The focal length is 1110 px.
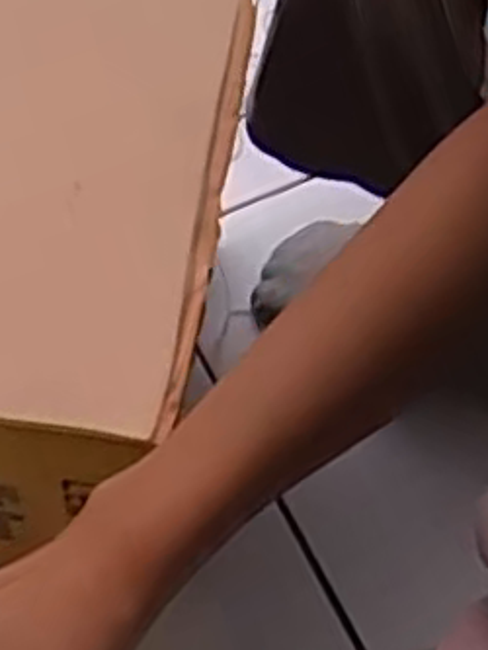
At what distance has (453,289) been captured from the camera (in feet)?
1.208

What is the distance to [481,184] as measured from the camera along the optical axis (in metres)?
0.368

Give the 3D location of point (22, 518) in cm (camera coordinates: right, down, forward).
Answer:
(-9.9, 8.6, 49.3)

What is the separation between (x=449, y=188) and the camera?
368mm

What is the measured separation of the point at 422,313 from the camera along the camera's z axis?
36.7 cm

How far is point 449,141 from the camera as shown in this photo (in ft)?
1.234

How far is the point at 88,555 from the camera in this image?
0.333 metres

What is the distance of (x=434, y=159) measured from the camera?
1.230ft

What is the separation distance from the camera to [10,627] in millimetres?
314

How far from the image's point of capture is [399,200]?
0.372 meters
